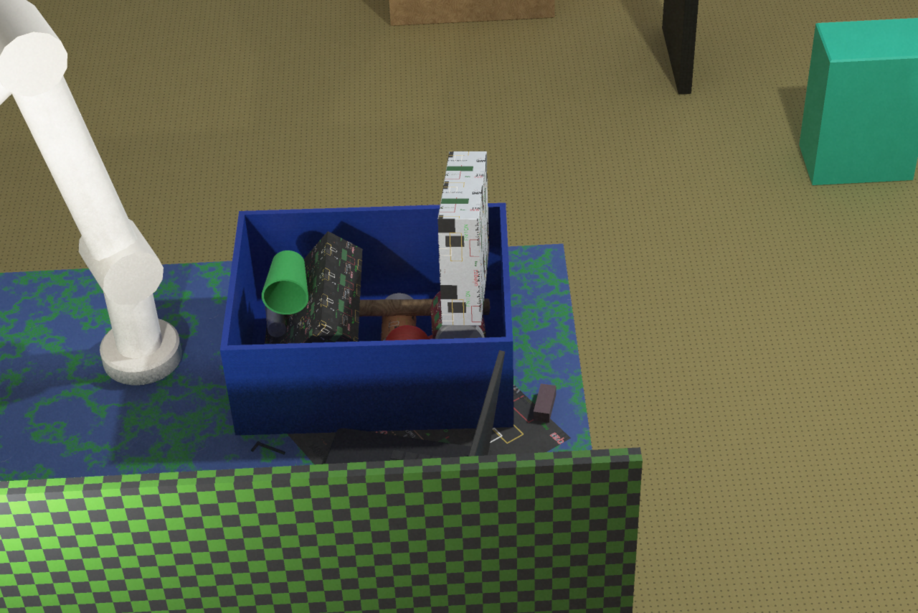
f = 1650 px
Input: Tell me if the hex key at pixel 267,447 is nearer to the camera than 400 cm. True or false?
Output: True.
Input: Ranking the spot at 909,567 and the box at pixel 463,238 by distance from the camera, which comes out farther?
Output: The spot at 909,567.
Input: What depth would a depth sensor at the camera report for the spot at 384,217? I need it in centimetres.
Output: 247 cm.
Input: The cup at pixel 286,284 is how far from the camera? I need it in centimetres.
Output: 241 cm.
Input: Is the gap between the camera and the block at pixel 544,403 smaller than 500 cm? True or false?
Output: True.
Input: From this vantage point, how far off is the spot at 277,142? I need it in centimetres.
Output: 397 cm.
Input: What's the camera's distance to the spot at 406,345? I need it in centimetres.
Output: 225 cm.
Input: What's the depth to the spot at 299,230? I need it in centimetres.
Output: 248 cm.
